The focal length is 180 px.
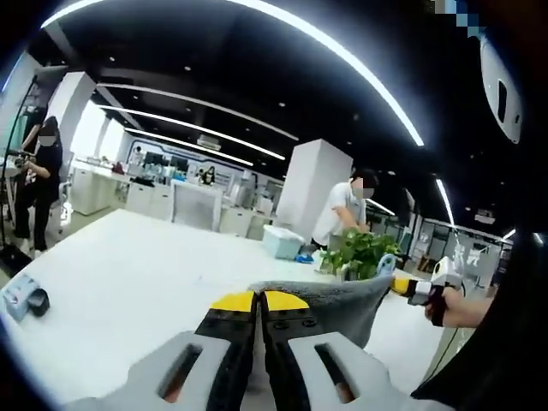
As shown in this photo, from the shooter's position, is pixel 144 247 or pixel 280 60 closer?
pixel 144 247

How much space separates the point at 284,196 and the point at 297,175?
22.75 inches

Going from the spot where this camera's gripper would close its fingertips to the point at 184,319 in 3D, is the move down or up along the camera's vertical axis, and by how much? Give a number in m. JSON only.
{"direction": "down", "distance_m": 0.180}

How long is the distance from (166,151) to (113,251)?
5.563 meters

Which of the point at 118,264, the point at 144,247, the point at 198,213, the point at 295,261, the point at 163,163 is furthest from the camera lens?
the point at 163,163

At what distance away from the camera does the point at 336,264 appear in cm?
80.7

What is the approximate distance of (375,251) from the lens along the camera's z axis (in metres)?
0.702

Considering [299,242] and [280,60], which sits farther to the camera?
[280,60]

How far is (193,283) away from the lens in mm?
452

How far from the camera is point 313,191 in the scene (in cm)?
349.6

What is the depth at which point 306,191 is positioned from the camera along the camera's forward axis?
3.506m

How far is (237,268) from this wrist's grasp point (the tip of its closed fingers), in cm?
58.8

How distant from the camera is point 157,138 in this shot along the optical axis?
16.293 feet

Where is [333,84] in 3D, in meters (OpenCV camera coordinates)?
(0.915, -1.662, 1.900)

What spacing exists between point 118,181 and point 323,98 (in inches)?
132.60

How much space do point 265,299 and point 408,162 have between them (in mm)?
4222

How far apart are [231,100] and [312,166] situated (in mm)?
2098

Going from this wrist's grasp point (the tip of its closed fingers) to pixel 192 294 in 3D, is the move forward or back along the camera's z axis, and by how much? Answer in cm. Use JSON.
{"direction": "forward", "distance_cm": 27.4}

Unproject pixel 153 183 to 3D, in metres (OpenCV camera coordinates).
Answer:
(-1.684, -0.365, 2.350)

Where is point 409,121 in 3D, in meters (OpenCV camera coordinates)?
(1.831, -1.101, 1.550)

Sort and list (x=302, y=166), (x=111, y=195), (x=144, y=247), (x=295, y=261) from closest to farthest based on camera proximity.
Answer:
(x=144, y=247) → (x=295, y=261) → (x=111, y=195) → (x=302, y=166)

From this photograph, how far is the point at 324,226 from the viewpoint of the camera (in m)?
1.670

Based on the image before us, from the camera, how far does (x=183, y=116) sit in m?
4.128

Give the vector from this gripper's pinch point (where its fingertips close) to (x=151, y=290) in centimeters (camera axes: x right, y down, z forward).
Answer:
(-27.0, 14.8, 21.6)

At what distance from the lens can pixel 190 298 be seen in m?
0.380

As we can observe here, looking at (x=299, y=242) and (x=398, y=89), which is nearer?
(x=299, y=242)

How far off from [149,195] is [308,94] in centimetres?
279.5
